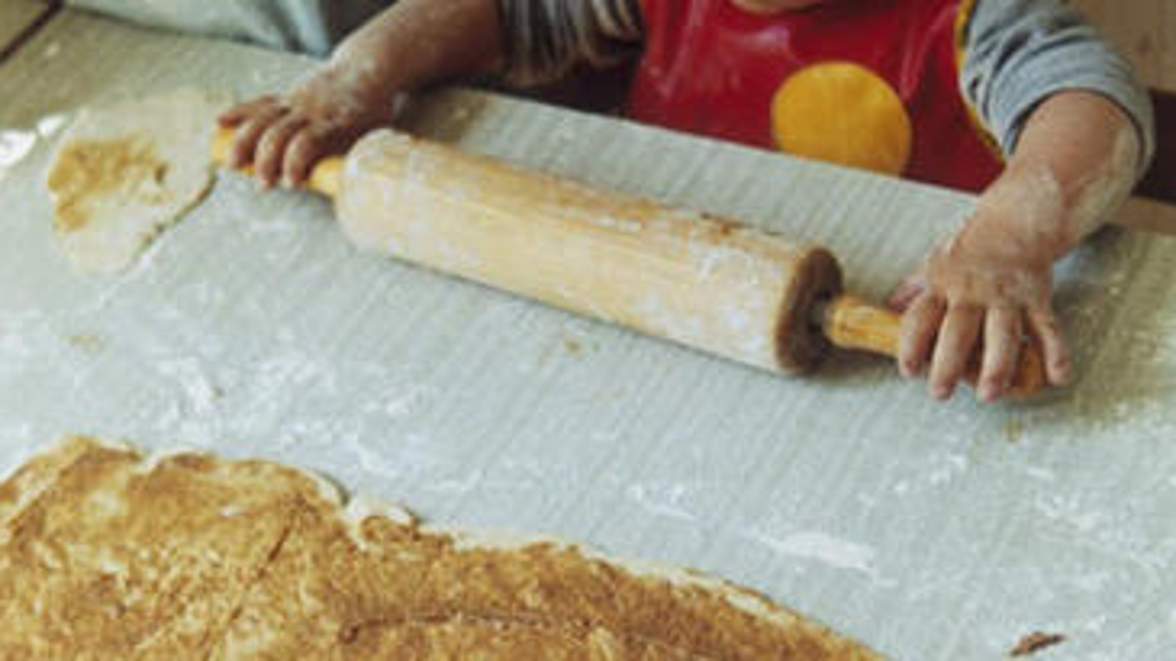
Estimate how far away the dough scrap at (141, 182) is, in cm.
115.1
